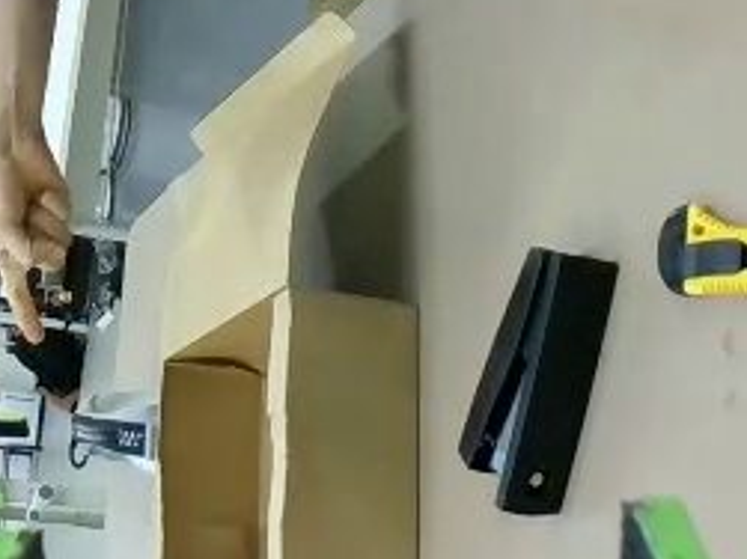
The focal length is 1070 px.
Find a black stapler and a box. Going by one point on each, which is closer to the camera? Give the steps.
Black stapler: at (543, 358), depth ≈ 46.4 cm
Box: at (287, 417), depth ≈ 58.1 cm
Comparison: 46.4 < 58.1
Closer: black stapler
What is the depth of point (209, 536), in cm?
78.4
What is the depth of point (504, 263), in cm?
55.7
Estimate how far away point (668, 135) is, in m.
0.45
